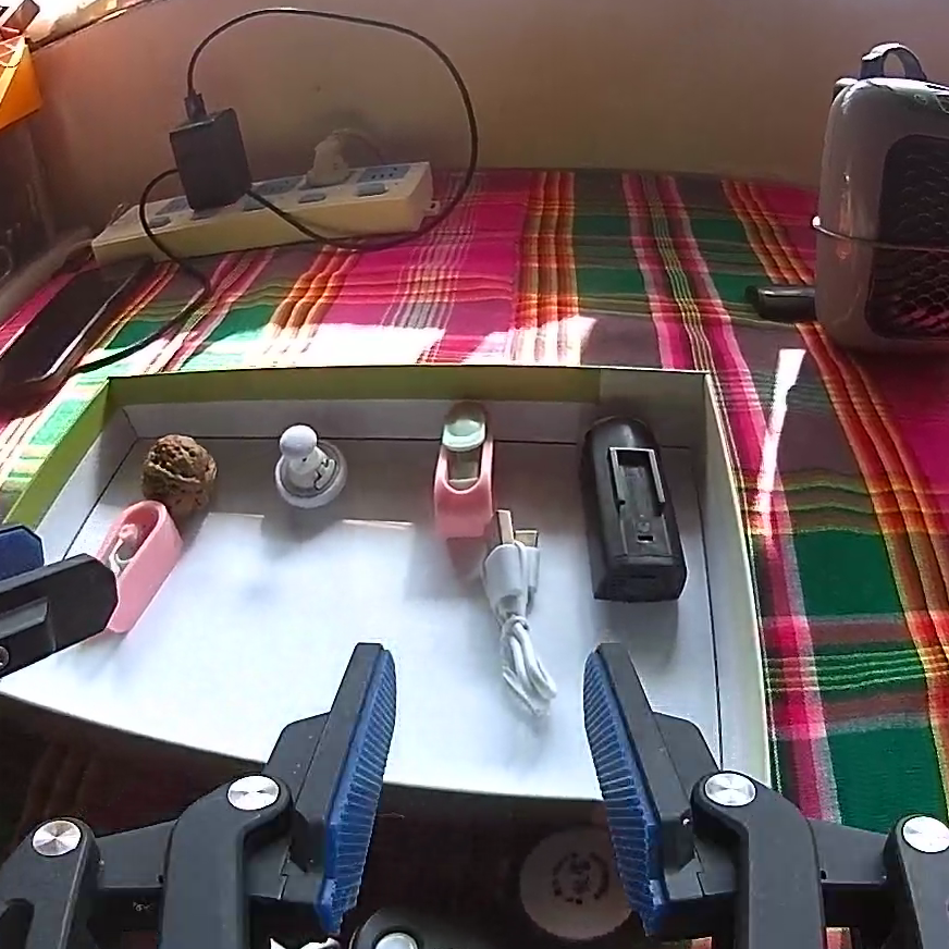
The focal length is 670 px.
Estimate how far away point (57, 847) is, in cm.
6.1
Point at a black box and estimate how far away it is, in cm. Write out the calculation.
Pixel: (635, 521)
Opposite edges: (586, 514), (670, 506)
Size in pixels = sqrt((670 - 586)^2 + (514 - 506)^2) = 84 px
Physical size: about 2.6 cm
Distance from the camera = focal length * physical size / size in pixels = 670 * 2.6 / 84 = 20.7 cm
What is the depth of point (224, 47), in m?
0.428
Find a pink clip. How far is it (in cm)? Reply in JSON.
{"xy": [464, 475], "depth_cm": 21.9}
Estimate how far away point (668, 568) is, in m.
0.186
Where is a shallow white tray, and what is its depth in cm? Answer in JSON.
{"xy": [726, 529], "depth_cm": 18.6}
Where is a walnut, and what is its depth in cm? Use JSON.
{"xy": [177, 475], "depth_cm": 22.2}
